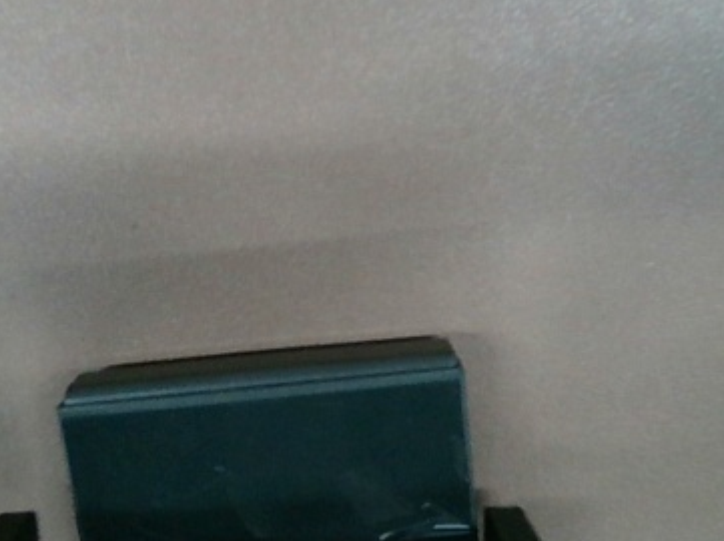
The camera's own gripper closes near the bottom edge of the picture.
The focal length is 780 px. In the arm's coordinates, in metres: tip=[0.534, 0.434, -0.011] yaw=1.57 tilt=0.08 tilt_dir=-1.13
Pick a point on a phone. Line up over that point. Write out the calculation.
Phone: at (269, 531)
Going straight down, the gripper lands at: (262, 525)
Error right in the picture ≈ 0.005 m
Error up in the picture ≈ 0.012 m
Picture right, in the arm's axes = (cos(yaw), sin(yaw)) = (cos(1.57), sin(1.57)) = (0.001, 1.000)
Picture up, in the arm's axes = (-sin(yaw), cos(yaw)) = (-1.000, 0.001)
Move = error right × picture right + error up × picture up = 0.005 × (0.001, 1.000) + 0.012 × (-1.000, 0.001) = (-0.012, 0.005) m
Target = tip + move = (0.534, 0.434) + (-0.012, 0.005) = (0.522, 0.439) m
Length of the move = √((-0.012)² + 0.005²) = 0.013 m
Already lined up (within 0.02 m)? 0.013 < 0.02, so yes
